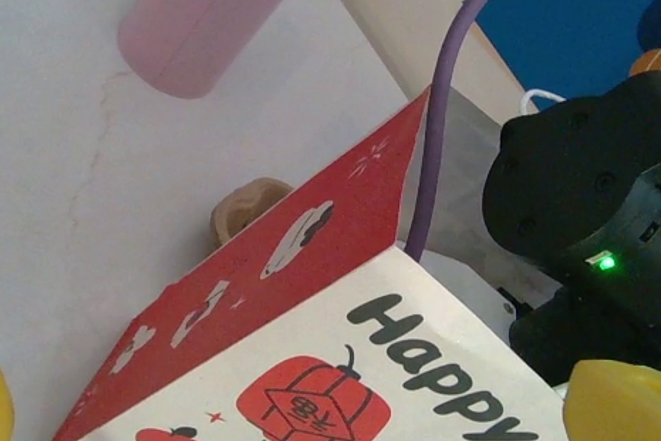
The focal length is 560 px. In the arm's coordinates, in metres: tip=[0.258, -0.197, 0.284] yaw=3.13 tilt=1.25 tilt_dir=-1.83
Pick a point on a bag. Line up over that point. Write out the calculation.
Bag: pixel (307, 381)
Where the gripper would land: below the picture
Offset right in the picture ≈ 0.056 m
Offset up in the picture ≈ 0.036 m
Picture right, in the arm's axes = (cos(yaw), sin(yaw)) = (cos(3.13), sin(3.13)) = (-1.000, 0.012)
Picture up, in the arm's axes = (-sin(yaw), cos(yaw)) = (-0.012, -1.000)
Move = offset right × picture right + offset up × picture up = 0.056 × (-1.000, 0.012) + 0.036 × (-0.012, -1.000) = (-0.056, -0.035) m
New position = tip + move = (0.258, -0.197) + (-0.056, -0.035) = (0.202, -0.232) m
Length of the move = √((-0.056)² + (-0.035)²) = 0.066 m
Already lined up (within 0.02 m)? 0.066 ≥ 0.02, so no
